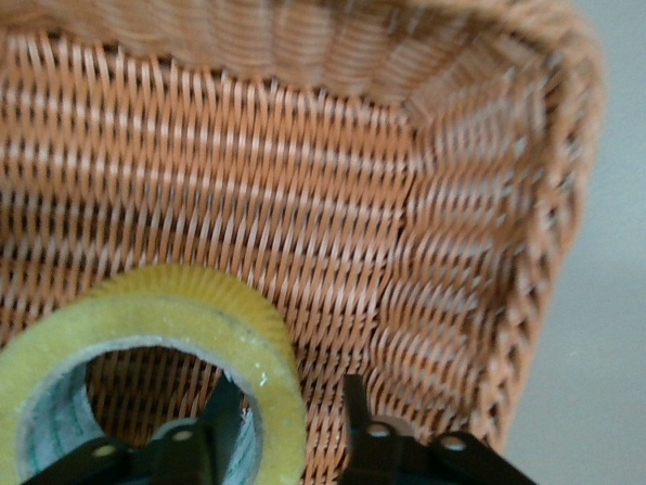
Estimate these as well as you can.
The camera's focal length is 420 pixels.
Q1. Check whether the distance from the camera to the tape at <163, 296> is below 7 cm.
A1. No.

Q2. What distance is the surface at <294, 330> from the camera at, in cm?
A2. 18.9 cm.

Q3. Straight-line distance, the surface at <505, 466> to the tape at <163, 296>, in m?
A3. 0.107 m.

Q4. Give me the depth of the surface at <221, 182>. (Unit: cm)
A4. 17.2 cm.

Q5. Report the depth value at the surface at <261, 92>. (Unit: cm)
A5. 16.8 cm.

